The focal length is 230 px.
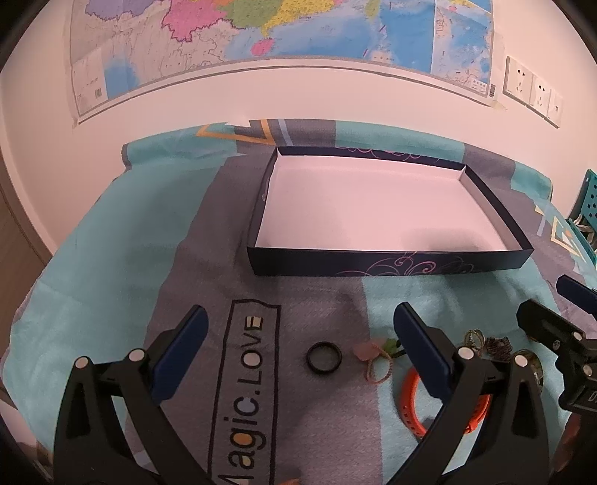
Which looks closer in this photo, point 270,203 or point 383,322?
point 383,322

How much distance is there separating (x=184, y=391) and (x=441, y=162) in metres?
0.401

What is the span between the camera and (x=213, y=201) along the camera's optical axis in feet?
0.827

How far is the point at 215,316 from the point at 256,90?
1.136 ft

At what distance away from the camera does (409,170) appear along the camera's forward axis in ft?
0.966

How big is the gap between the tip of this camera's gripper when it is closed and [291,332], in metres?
0.032

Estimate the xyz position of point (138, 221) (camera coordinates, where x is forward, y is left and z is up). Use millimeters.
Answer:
(231, 199, 23)

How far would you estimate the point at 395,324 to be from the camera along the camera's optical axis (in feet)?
0.350

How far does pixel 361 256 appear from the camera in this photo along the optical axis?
16.0 cm

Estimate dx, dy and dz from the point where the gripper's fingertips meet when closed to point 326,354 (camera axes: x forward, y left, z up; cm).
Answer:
(0.5, -1.7, -3.9)

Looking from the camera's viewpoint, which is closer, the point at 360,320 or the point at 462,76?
the point at 360,320

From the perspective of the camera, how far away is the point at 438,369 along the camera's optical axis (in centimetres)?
6.2

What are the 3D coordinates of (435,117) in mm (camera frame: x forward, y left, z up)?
(317, -243, 222)

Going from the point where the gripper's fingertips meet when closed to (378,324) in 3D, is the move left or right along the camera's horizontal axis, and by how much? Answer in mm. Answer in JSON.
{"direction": "right", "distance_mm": 56}

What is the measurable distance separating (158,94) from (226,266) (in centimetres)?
38.2

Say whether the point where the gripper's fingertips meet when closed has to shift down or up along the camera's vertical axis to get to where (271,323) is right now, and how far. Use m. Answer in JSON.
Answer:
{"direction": "down", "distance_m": 0.023}

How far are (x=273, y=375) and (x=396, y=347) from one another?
8.1cm

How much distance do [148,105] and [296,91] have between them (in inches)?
11.49

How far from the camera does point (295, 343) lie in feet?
0.465

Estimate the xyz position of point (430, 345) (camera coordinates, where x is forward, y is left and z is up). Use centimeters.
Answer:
(7.1, -5.0, -4.0)

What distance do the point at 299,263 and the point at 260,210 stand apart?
64 mm

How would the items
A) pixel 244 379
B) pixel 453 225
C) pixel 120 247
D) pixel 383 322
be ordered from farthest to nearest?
pixel 453 225 > pixel 120 247 > pixel 383 322 > pixel 244 379

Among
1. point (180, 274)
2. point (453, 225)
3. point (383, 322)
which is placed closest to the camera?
point (383, 322)

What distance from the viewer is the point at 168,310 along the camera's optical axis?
0.505ft

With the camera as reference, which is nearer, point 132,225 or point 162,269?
point 162,269

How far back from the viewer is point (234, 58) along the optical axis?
10.77 inches

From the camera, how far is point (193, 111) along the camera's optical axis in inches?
13.30
